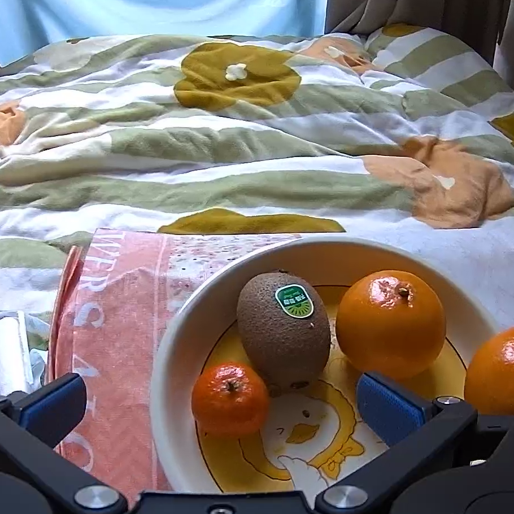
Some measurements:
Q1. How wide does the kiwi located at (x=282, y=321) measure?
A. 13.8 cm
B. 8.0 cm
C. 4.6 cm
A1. C

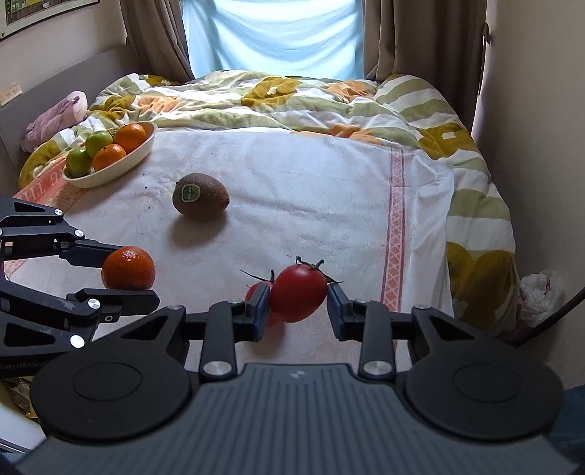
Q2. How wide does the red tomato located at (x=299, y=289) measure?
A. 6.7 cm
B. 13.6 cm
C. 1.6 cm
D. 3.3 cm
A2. D

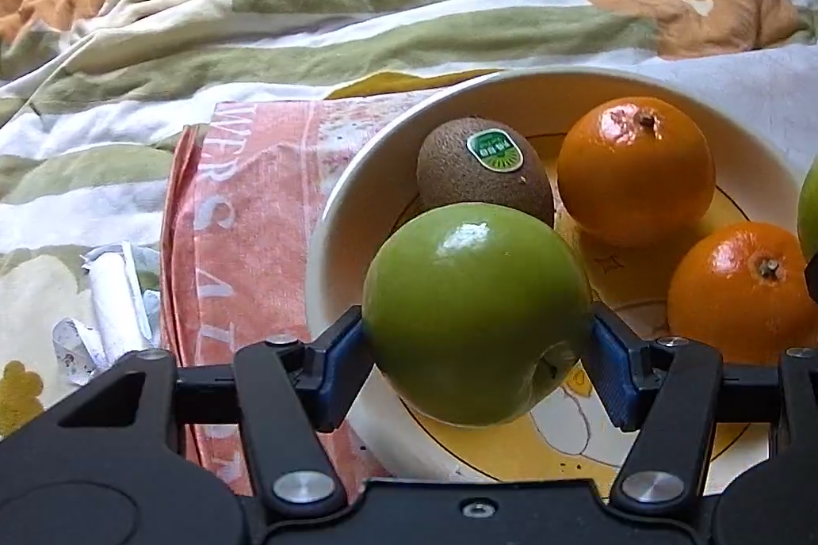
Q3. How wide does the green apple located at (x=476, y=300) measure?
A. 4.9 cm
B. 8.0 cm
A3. A

